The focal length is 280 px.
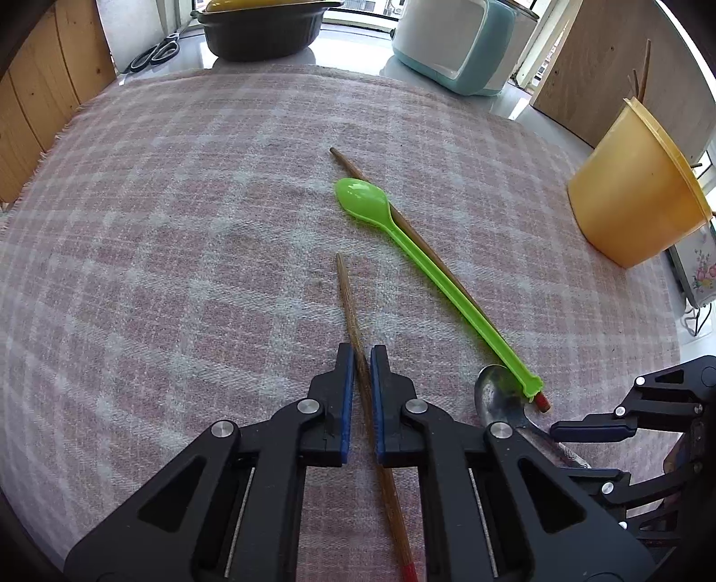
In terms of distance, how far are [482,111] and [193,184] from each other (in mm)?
305

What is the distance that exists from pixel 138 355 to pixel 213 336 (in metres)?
0.047

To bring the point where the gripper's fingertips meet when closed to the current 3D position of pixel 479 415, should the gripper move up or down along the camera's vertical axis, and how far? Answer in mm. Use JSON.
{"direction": "down", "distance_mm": 34}

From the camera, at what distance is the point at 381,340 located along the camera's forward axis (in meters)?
0.133

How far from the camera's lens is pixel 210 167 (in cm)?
15.6

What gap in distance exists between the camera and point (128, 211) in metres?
0.133

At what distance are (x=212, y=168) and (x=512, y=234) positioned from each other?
218mm

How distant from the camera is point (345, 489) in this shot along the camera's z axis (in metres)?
0.101

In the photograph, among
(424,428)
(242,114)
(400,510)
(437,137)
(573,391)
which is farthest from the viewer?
(437,137)

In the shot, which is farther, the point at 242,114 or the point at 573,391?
the point at 242,114

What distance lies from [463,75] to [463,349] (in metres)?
0.268

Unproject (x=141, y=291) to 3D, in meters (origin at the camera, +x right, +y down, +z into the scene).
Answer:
(-0.120, 0.005, 0.117)

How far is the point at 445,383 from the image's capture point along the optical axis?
13.0 centimetres

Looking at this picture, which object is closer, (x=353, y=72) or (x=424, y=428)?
(x=424, y=428)

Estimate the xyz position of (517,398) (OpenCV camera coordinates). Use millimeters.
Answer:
(88, 64, 125)

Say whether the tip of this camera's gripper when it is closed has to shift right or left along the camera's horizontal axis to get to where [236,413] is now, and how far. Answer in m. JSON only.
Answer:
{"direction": "left", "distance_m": 0.056}

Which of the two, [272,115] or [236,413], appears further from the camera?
[272,115]

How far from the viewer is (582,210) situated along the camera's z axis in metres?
0.199

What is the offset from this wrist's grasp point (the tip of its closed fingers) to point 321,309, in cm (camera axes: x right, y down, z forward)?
(-1.8, -2.2, 0.3)

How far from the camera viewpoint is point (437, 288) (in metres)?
0.149

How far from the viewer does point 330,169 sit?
17.1 centimetres

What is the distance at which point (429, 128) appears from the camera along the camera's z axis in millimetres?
213

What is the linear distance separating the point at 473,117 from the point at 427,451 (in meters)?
0.304

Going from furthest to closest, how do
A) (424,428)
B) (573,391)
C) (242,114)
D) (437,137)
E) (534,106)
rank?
(534,106) → (437,137) → (242,114) → (573,391) → (424,428)

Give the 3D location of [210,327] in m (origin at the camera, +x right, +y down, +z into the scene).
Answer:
(-0.073, 0.022, 0.120)

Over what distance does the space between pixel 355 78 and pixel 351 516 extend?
351 mm

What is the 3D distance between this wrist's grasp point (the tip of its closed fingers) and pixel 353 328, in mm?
13
